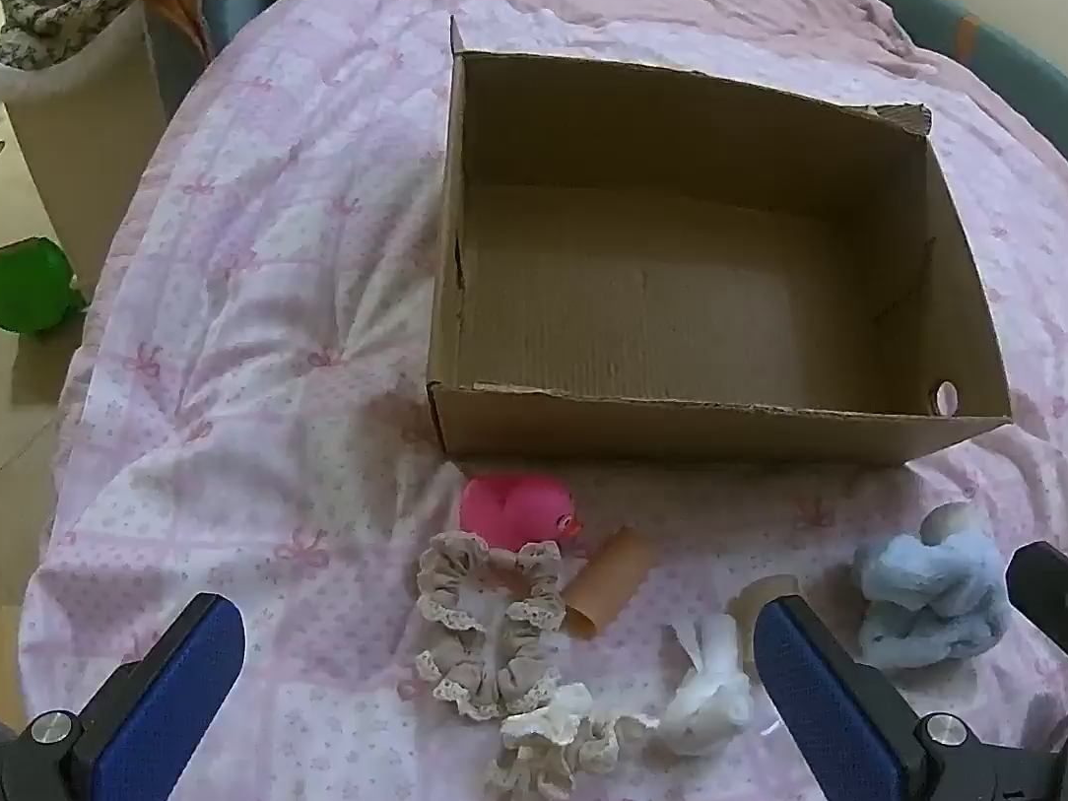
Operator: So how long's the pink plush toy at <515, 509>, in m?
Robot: 0.050 m or so.
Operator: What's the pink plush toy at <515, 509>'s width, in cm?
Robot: Something like 3.3 cm.
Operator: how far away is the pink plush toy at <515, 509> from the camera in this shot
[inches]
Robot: About 9.6 in from the camera.
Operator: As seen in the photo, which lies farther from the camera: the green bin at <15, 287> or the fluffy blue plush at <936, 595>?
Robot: It would be the green bin.
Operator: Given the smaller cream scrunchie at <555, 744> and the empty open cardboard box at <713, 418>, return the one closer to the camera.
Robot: Pretty sure it's the smaller cream scrunchie.
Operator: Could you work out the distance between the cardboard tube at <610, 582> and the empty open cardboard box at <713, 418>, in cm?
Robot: Best guess: 8.4 cm.
